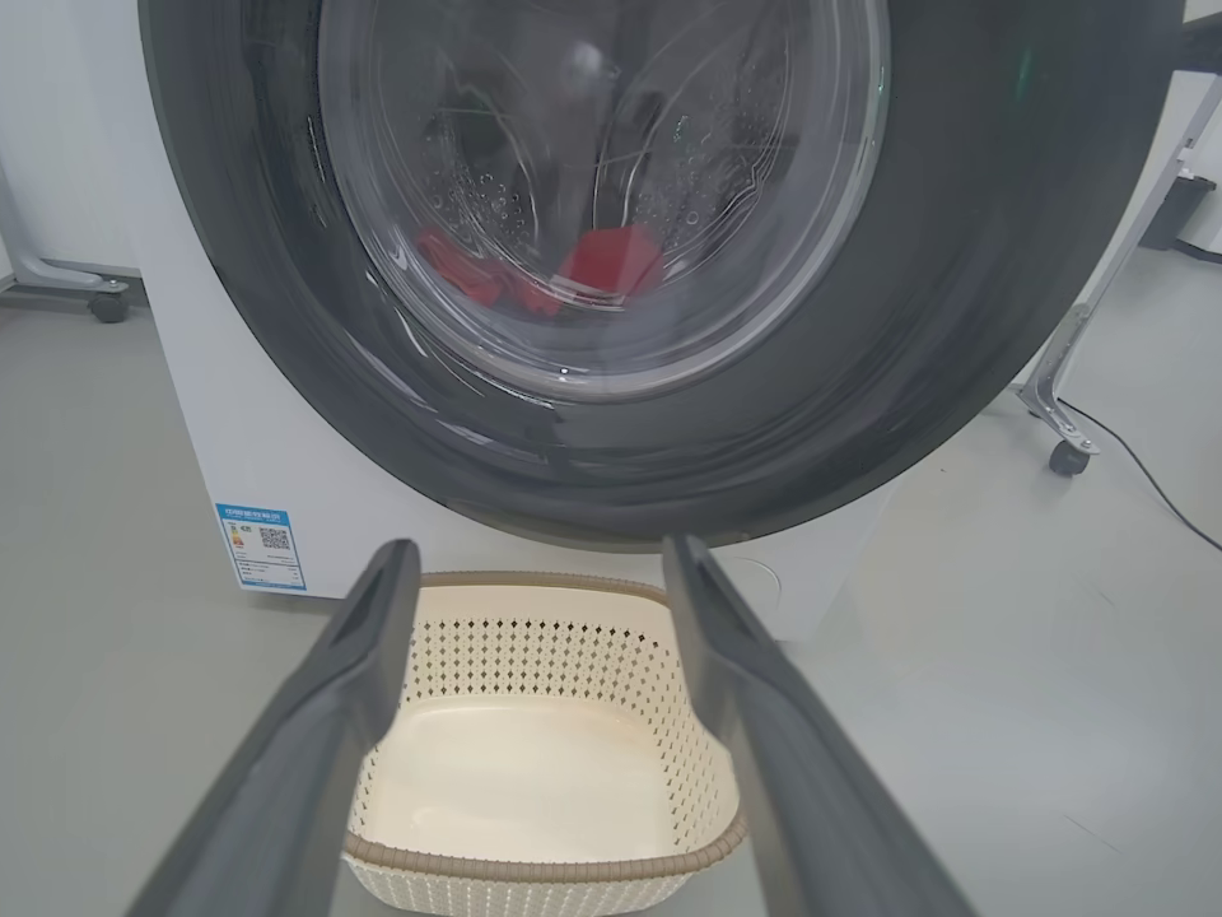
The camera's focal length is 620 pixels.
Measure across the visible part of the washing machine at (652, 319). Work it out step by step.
Real size ≈ 52.2 cm
Edge pixels: (155, 319), (1057, 319)
Size in the image = 1057 - 155 = 902 px
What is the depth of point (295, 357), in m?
0.394
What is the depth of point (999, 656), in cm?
65.3
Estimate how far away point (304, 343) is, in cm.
39.0
